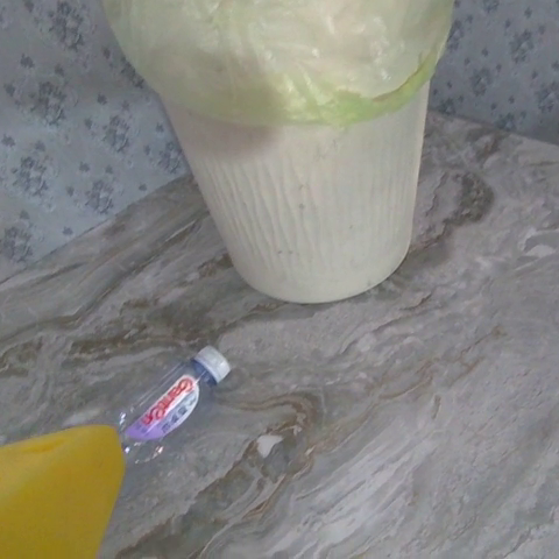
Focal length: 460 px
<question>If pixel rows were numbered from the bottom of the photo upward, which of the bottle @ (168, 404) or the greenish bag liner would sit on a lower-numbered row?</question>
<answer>the bottle</answer>
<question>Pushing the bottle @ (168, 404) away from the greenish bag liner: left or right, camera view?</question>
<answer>left</answer>
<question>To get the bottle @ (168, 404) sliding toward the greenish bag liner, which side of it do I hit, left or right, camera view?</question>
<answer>left</answer>
